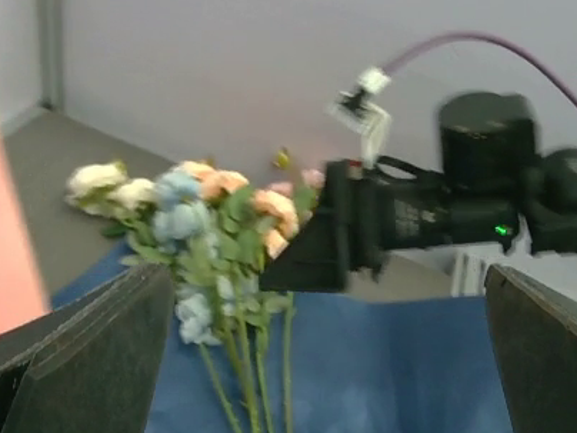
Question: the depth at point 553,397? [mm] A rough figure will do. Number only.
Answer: 100

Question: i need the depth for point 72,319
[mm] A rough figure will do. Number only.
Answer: 105

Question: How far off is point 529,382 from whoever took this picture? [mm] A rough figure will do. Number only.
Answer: 113

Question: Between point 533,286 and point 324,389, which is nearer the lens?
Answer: point 533,286

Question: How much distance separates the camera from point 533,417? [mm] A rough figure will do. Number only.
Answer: 111

